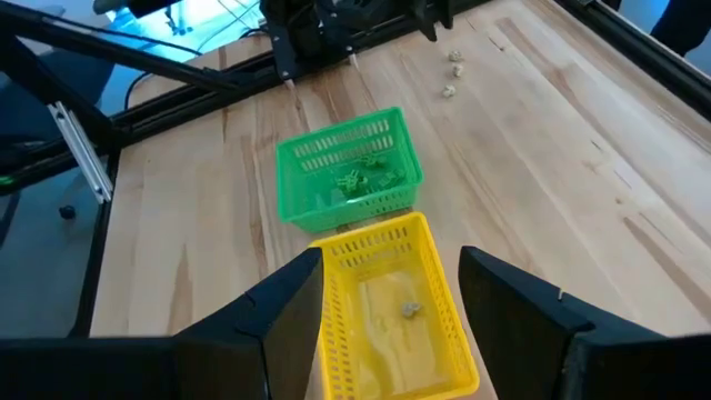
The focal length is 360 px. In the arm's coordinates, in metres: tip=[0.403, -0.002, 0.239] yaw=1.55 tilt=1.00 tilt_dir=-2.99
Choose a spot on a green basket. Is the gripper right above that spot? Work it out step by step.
Green basket: pixel (319, 156)
Going straight down, the gripper lands at: (451, 384)
Error right in the picture ≈ -0.121 m
Error up in the picture ≈ 0.253 m
Picture right, in the arm's axes = (cos(yaw), sin(yaw)) = (cos(1.55), sin(1.55)) = (0.021, 1.000)
Picture up, in the arm's axes = (-sin(yaw), cos(yaw)) = (-1.000, 0.021)
Move = error right · picture right + error up · picture up = -0.121 · (0.021, 1.000) + 0.253 · (-1.000, 0.021) = (-0.256, -0.116) m
Target = tip + move = (0.403, -0.002) + (-0.256, -0.116) = (0.147, -0.118) m
Length of the move = √((-0.256)² + (-0.116)²) = 0.281 m
Lined up (within 0.02 m)? 0.281 ≥ 0.02, so no
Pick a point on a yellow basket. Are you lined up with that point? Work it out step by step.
Yellow basket: pixel (393, 351)
Going straight down, the gripper lands at: (451, 384)
Error right in the picture ≈ -0.047 m
Error up in the picture ≈ 0.029 m
Picture right, in the arm's axes = (cos(yaw), sin(yaw)) = (cos(1.55), sin(1.55)) = (0.021, 1.000)
Picture up, in the arm's axes = (-sin(yaw), cos(yaw)) = (-1.000, 0.021)
Move = error right · picture right + error up · picture up = -0.047 · (0.021, 1.000) + 0.029 · (-1.000, 0.021) = (-0.030, -0.046) m
Target = tip + move = (0.403, -0.002) + (-0.030, -0.046) = (0.373, -0.048) m
Length of the move = √((-0.030)² + (-0.046)²) = 0.055 m
Lined up (within 0.02 m)? 0.055 ≥ 0.02, so no
